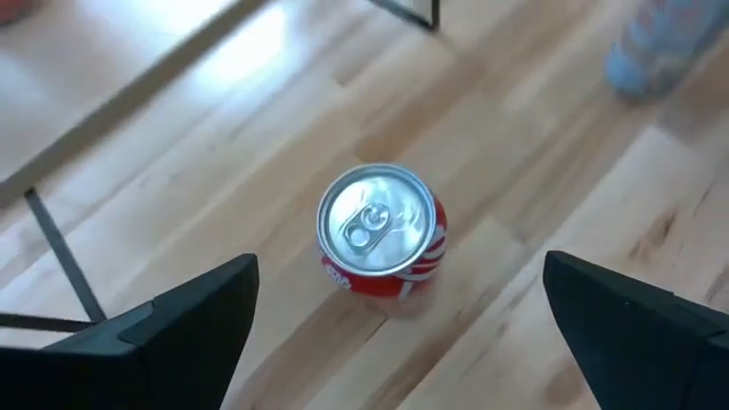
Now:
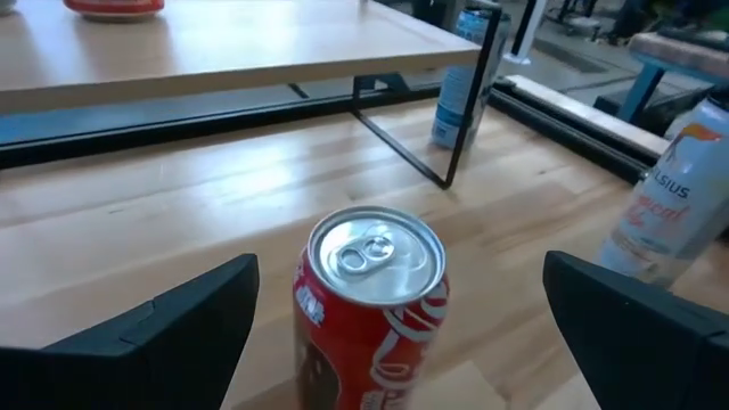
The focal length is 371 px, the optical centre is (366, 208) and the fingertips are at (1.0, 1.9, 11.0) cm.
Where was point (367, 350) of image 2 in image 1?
[392, 298]
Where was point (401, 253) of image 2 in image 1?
[396, 213]
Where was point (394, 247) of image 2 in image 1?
[389, 210]
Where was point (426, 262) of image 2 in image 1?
[420, 212]
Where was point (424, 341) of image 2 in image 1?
[433, 273]
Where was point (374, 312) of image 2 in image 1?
[388, 278]
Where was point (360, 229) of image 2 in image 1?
[356, 197]
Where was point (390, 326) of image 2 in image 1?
[403, 280]
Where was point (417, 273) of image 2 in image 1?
[414, 227]
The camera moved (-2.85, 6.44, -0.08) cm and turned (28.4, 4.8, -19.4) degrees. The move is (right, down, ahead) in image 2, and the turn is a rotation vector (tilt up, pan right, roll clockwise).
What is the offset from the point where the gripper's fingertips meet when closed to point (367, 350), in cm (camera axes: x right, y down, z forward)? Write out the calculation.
Same point in image 1: (392, 298)
Lens distortion: small
With the camera's turn undone = (392, 298) rotated by (-28.4, -4.8, 19.4) degrees = (285, 538)
Disparity in y = 538 − 350 = 188 px
Pixels from centre = 538 − 208 = 330 px
Depth = (focal length × move down − pixels from centre × move ahead) / disparity = (371 × 6.44 − 330 × (-0.08)) / 188 = (2389.24 − (-26.4)) / 188 = 2415.64 / 188 = 12.8 cm
Right of the camera = (x − centre x) × depth / focal length = (367 − 366) × 12.8 / 371 = 0.0 cm
Down from the camera = (y − centre y) × depth / focal length = (350 − 208) × 12.8 / 371 = 4.9 cm
Offset = (right, down, depth) − fingertips = (0.0, 4.9, 12.8) − (1.0, 1.9, 11.0) = (-1.0, 3.0, 1.8) cm
Would the fingertips close on that exact spot? no
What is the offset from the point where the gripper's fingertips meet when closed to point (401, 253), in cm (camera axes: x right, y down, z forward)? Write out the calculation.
Same point in image 1: (396, 213)
Lens distortion: small
With the camera's turn undone = (396, 213) rotated by (-28.4, -4.8, 19.4) degrees = (328, 417)
Disparity in y = 417 − 253 = 164 px
Pixels from centre = 417 − 208 = 209 px
Depth = (focal length × move down − pixels from centre × move ahead) / disparity = (371 × 6.44 − 209 × (-0.08)) / 164 = (2389.24 − (-16.72)) / 164 = 2405.96 / 164 = 14.7 cm
Right of the camera = (x − centre x) × depth / focal length = (401 − 366) × 14.7 / 371 = 1.4 cm
Down from the camera = (y − centre y) × depth / focal length = (253 − 208) × 14.7 / 371 = 1.8 cm
Offset = (right, down, depth) − fingertips = (1.4, 1.8, 14.7) − (1.0, 1.9, 11.0) = (0.4, -0.1, 3.7) cm
Would the fingertips close on that exact spot? no
